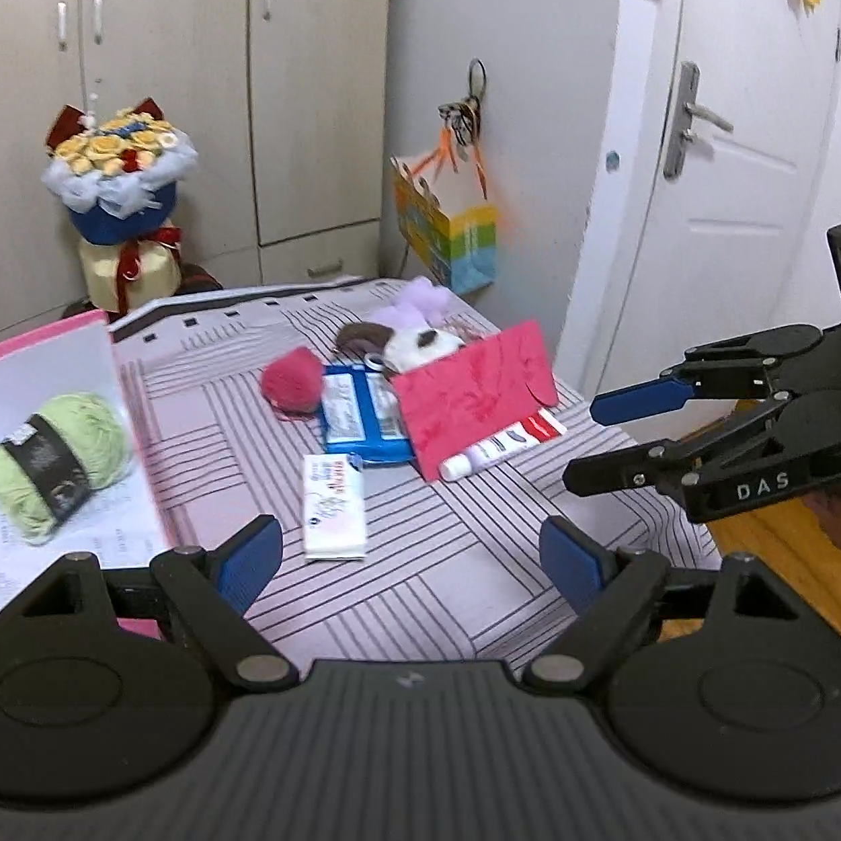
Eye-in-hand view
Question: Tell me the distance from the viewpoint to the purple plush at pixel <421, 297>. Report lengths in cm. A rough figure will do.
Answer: 50 cm.

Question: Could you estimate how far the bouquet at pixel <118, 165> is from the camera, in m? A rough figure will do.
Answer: 0.61 m.

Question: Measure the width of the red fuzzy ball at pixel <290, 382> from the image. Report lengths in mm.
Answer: 59 mm.

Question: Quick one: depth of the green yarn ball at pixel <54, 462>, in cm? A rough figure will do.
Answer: 30 cm.

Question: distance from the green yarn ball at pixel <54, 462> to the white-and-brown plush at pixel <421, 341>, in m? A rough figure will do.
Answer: 0.31 m.

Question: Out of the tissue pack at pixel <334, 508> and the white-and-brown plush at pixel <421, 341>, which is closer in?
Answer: The tissue pack.

